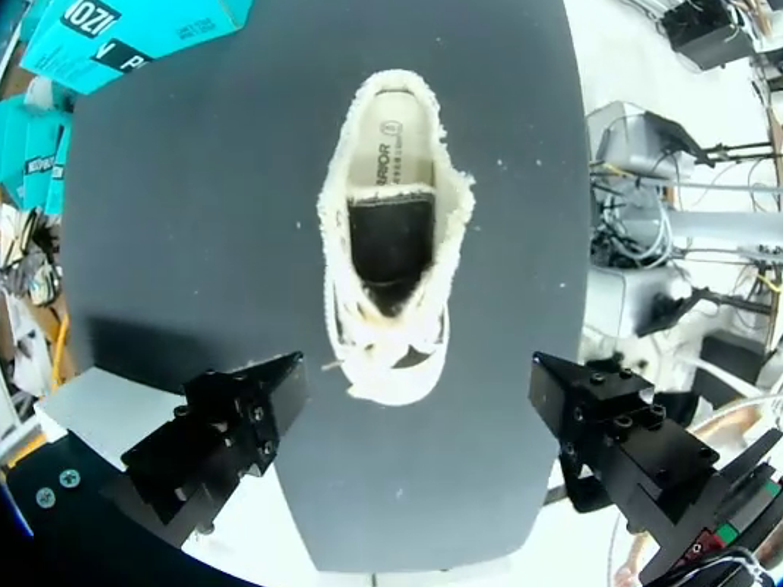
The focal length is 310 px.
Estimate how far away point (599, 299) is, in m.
0.891
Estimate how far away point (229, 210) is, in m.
0.239
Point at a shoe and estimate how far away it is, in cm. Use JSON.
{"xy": [390, 258], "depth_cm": 20.0}
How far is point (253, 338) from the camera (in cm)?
25.2
